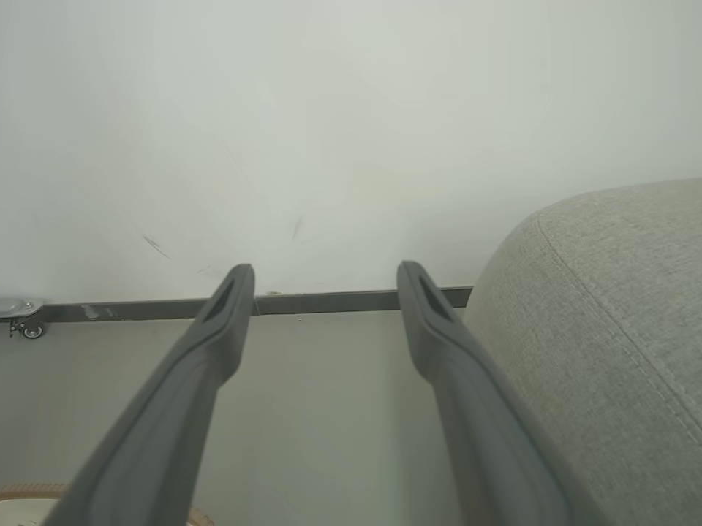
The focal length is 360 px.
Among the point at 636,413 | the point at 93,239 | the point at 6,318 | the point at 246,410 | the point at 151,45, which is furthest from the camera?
the point at 6,318

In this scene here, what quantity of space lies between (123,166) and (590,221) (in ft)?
2.006

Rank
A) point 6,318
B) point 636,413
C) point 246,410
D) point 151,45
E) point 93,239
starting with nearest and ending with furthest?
point 636,413, point 151,45, point 246,410, point 93,239, point 6,318

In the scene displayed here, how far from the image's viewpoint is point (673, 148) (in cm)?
54.1

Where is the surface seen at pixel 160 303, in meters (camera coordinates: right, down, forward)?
(-0.391, 0.082, 0.709)

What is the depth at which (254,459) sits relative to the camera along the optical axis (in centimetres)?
48.5

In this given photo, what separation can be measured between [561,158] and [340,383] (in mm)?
463

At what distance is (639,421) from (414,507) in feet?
1.132

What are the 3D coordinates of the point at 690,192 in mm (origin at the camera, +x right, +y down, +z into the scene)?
(237, -49, 278)

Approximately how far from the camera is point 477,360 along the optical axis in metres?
0.079

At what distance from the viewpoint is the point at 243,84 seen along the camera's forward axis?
1.624 feet

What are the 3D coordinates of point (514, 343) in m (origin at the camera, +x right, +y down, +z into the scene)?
(0.121, 0.061, 0.282)

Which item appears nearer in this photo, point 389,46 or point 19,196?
point 389,46

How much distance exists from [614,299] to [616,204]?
10.1 centimetres

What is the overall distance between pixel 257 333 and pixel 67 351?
0.394 m

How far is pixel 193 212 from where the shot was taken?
23.61 inches

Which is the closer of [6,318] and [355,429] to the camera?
[355,429]

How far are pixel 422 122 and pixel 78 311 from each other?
2.524ft

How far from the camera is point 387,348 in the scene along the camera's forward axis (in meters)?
0.648

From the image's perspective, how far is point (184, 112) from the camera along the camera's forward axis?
0.512 m

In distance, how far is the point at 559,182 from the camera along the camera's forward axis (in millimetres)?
572

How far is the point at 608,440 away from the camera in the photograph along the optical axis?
19.1 cm

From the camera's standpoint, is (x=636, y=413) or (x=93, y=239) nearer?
(x=636, y=413)
